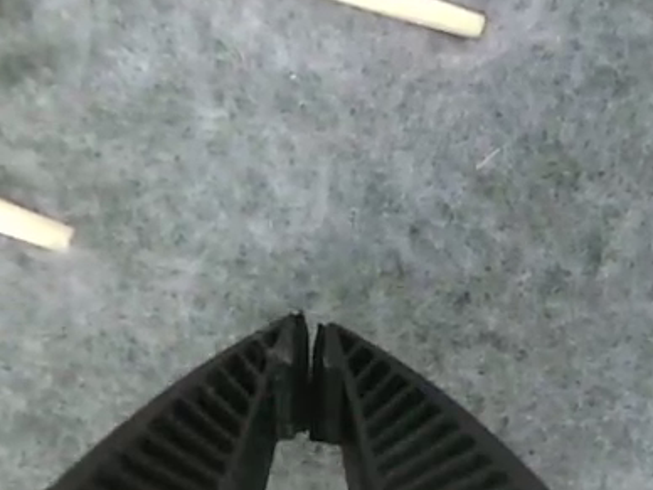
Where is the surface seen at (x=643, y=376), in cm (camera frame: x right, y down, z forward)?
(6.0, 2.5, 14.6)

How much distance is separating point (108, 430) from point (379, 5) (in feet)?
0.280

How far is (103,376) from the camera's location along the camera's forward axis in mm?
131

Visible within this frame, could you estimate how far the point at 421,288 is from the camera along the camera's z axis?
0.451 ft

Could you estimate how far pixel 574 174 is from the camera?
5.48 inches

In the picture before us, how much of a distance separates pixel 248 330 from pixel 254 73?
44 mm

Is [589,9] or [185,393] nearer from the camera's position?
[185,393]

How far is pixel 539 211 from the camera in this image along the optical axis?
0.456 ft

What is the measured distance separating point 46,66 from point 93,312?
0.041 meters

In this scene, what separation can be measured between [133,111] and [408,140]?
0.154 feet

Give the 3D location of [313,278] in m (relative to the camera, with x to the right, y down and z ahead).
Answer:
(-0.002, 0.006, 0.134)

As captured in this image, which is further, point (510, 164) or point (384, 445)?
point (510, 164)

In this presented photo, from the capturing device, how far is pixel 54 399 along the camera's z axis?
0.131m

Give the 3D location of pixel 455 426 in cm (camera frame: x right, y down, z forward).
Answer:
(1.7, 2.4, 10.3)

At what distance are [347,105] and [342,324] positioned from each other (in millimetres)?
39

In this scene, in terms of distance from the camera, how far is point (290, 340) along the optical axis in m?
0.120

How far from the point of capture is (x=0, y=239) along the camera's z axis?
12.6cm

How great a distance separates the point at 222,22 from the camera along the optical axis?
0.127 metres

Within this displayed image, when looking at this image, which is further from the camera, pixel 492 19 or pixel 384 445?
pixel 492 19

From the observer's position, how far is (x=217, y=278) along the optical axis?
13.2cm

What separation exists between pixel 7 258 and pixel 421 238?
70 millimetres
